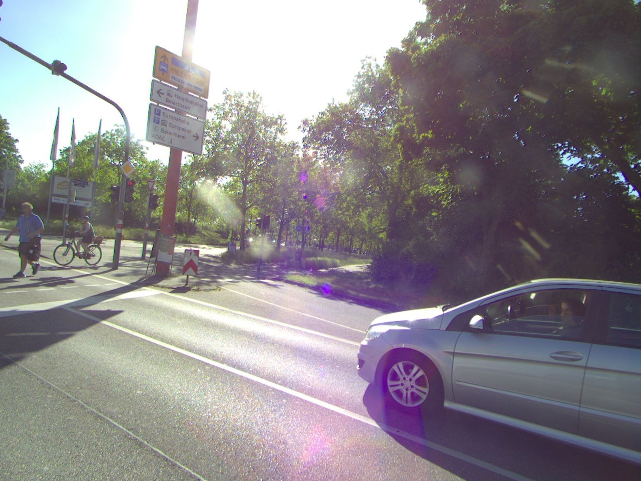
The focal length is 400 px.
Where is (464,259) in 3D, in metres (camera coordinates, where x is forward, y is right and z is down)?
(15.64, 5.59, 0.74)

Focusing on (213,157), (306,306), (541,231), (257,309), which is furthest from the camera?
(213,157)

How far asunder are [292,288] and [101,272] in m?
6.73

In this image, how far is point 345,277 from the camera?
2153 cm

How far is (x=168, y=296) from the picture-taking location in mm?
9500

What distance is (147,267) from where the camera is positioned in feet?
52.3

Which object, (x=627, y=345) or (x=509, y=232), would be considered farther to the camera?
(x=509, y=232)

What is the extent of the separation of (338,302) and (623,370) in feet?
32.5

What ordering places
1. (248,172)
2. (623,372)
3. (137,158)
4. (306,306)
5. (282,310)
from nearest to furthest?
(623,372) < (282,310) < (306,306) < (248,172) < (137,158)

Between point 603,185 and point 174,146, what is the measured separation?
42.0ft

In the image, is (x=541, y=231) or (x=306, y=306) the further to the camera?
(x=541, y=231)

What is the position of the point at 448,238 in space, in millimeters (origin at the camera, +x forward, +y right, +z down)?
(18144, 5766, -76)

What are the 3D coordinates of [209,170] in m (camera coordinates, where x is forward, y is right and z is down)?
(32.99, -9.30, -5.64)

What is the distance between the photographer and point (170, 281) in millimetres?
12137

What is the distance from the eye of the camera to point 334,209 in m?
34.3

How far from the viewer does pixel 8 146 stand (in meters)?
55.3

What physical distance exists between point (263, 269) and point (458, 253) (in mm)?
11738

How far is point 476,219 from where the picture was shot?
13.8 meters

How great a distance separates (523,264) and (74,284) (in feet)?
47.5

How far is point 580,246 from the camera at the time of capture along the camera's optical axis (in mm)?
14547

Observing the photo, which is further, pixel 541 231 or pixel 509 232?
pixel 509 232

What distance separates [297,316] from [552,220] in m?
11.6

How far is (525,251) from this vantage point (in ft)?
50.9
